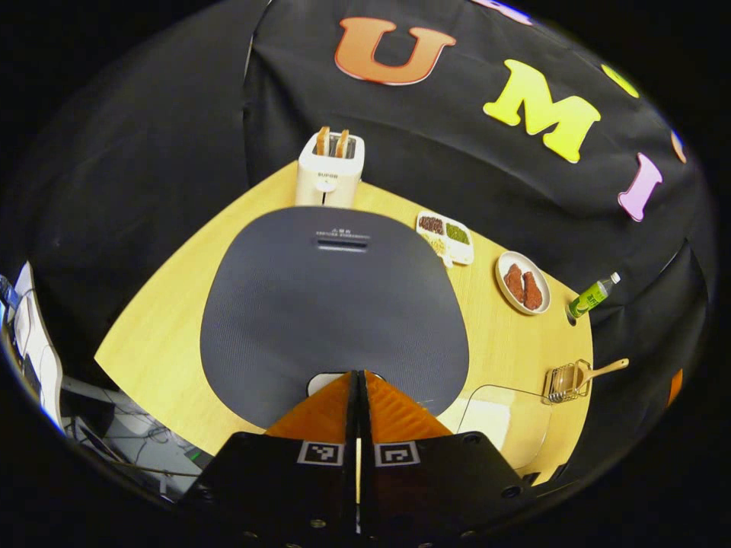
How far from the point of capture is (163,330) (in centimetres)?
27.2

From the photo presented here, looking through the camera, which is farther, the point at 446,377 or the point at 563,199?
the point at 563,199

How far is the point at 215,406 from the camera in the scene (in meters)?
0.23

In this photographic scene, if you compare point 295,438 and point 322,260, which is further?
point 322,260

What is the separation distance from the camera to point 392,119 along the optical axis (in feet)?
1.76

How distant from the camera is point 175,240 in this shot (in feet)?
2.29

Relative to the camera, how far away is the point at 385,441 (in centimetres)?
7.1

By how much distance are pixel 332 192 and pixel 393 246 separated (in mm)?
234

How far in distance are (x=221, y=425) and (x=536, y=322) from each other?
640mm

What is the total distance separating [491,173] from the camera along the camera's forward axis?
1.881 ft

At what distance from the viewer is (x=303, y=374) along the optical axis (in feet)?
0.46

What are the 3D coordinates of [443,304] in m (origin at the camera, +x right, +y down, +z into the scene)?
(0.064, 0.028, 0.190)

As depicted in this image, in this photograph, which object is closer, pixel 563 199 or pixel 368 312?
pixel 368 312

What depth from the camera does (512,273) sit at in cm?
51.4

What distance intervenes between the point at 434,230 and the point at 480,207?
0.26m

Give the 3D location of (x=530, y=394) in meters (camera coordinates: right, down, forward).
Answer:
(0.320, 0.263, 0.334)

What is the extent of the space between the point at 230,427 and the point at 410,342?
10.85 inches

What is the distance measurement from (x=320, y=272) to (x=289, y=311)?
4.3cm

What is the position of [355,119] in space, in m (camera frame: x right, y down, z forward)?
(-0.029, -0.494, 0.557)

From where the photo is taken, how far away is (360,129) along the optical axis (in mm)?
579

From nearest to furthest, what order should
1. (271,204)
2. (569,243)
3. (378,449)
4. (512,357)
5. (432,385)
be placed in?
(378,449) → (432,385) → (512,357) → (271,204) → (569,243)

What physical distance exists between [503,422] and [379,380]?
1.169 feet

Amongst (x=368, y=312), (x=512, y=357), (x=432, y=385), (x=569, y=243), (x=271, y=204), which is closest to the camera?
(x=432, y=385)
